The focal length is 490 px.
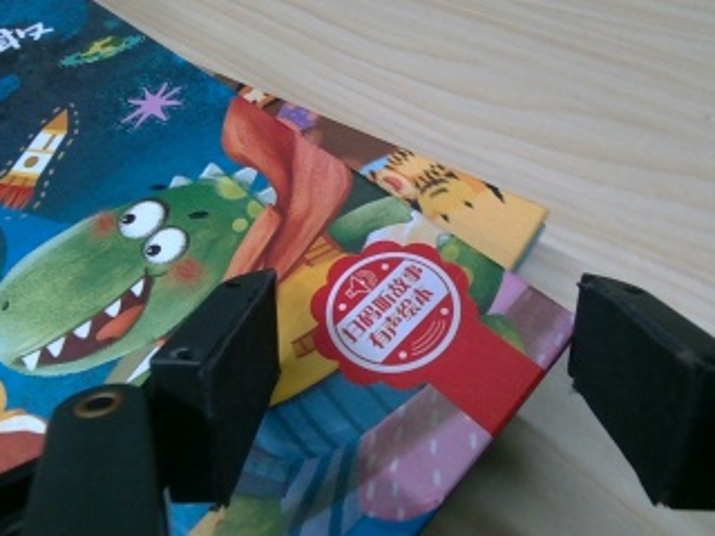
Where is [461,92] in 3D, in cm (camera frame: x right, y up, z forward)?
(4.4, 7.3, 20.1)

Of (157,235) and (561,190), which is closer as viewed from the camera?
(157,235)

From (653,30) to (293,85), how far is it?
0.159m

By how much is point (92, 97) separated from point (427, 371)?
0.155m

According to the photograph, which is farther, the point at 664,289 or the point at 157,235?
the point at 664,289

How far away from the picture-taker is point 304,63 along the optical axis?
228mm

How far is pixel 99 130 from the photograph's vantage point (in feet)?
0.528

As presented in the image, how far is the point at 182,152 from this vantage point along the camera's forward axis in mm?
146

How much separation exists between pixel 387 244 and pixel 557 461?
0.073 metres

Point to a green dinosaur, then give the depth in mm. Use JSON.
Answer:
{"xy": [115, 269], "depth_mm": 116}

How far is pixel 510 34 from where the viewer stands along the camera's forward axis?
216 mm

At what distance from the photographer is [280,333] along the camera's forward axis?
98 mm

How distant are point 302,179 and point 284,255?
2.7 cm

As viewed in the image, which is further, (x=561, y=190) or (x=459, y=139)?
(x=459, y=139)

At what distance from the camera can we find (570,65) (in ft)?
0.654

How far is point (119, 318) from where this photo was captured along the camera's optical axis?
0.345 feet

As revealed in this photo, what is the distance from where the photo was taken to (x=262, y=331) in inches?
3.30

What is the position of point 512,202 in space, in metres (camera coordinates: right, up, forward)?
(0.043, 0.018, 0.131)
